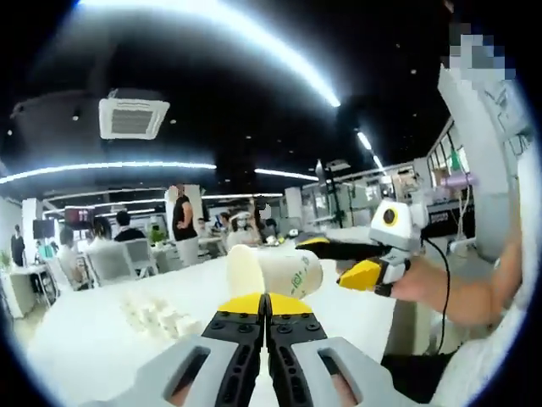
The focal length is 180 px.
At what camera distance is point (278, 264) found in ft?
0.48

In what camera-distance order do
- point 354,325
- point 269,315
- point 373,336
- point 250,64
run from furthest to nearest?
point 250,64 → point 354,325 → point 373,336 → point 269,315

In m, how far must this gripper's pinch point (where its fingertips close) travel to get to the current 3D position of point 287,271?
0.03

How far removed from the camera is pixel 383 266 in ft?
0.51

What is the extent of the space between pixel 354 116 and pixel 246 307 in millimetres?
3648

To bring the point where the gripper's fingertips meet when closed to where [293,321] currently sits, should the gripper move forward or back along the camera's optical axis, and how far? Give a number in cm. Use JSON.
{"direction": "back", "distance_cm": 4.6}

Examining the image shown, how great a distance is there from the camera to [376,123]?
2.97 meters

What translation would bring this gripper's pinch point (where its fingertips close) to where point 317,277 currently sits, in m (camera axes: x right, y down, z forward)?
(0.053, 0.017, 0.048)

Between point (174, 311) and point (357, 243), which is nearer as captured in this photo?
point (357, 243)

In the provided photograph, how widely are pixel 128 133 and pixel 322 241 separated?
278.7cm

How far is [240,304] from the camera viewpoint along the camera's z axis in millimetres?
95

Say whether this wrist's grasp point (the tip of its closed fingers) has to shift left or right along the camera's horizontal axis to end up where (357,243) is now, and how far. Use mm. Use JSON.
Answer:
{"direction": "right", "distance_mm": 134}

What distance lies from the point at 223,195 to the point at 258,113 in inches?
129.86

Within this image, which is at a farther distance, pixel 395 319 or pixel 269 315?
pixel 395 319

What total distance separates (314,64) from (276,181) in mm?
4225

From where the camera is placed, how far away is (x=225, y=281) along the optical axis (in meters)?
0.73

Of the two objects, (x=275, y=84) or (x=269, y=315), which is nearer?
(x=269, y=315)

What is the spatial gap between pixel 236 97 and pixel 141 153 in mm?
2205

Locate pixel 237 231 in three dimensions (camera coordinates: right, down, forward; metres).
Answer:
(-0.347, 0.208, 1.974)

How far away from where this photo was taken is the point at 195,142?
2998mm

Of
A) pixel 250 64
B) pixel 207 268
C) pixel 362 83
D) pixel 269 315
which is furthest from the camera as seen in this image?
pixel 362 83

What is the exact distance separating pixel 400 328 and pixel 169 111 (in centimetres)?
294.1

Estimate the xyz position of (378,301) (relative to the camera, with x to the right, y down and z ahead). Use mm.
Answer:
(275, 222, 345)

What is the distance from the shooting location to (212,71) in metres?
1.51

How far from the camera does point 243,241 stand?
1.90m

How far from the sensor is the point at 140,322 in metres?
0.32

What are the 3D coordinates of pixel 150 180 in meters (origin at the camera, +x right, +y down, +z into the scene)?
(-3.419, -0.929, 4.313)
